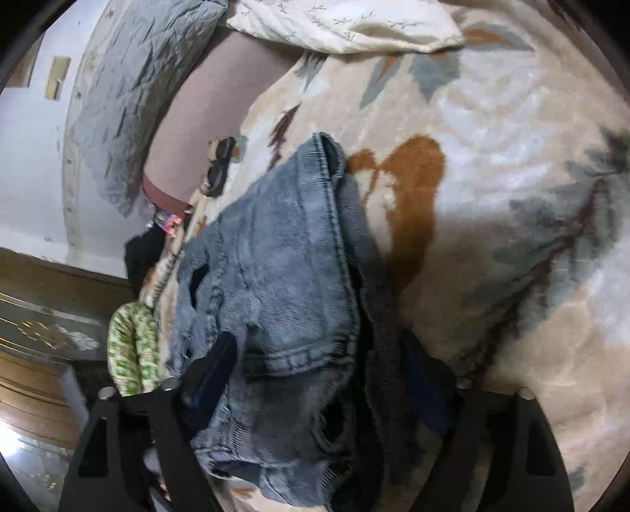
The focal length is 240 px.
Question: What is the depth value of the surface at x=254, y=261 in m? No need to be exact.
Answer: 0.13 m

Question: Looking at this photo, what's the depth of the surface at x=300, y=323 in m? No need to be exact.
Answer: 0.11 m

Question: Depth estimate for the surface at x=421, y=445, please. Use m. No need to be exact.
Answer: 0.08 m

Question: In the actual world, the surface at x=208, y=199 is how far from the surface at x=192, y=184 in m? No need to be exact.
Answer: 0.14 m

Question: For this image, determine the depth of the surface at x=192, y=184. Use m. No need to be exact.
Answer: 0.49 m

